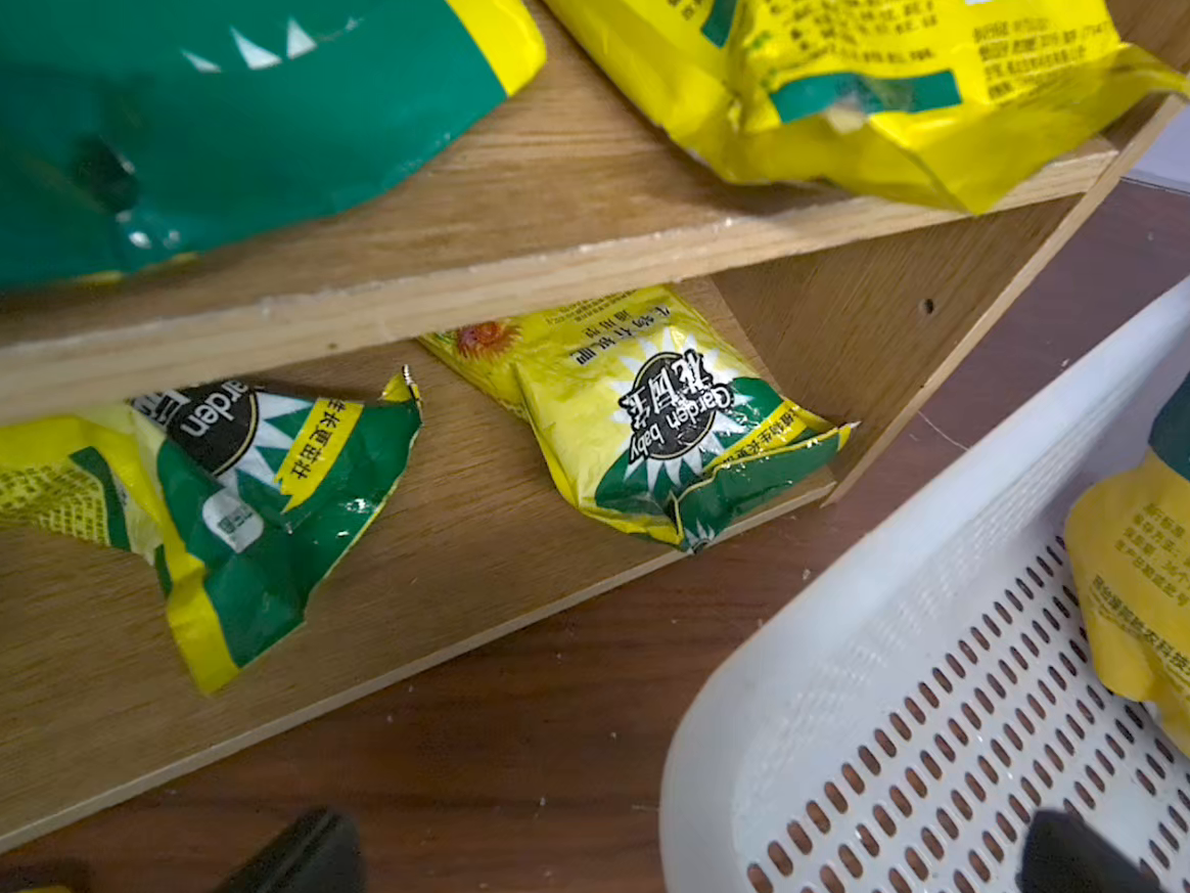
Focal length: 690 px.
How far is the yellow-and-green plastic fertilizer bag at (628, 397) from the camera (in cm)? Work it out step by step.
Actual size ≈ 8.3 cm
Edge pixels: (559, 491), (694, 309)
Size in pixels = √((694 - 559)² + (491 - 309)²) = 227 px
Depth = focal length × actual size / size in pixels = 690 × 8.3 / 227 = 25.2 cm
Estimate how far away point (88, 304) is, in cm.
7.6
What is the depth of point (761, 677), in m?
0.145
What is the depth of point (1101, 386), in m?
0.227
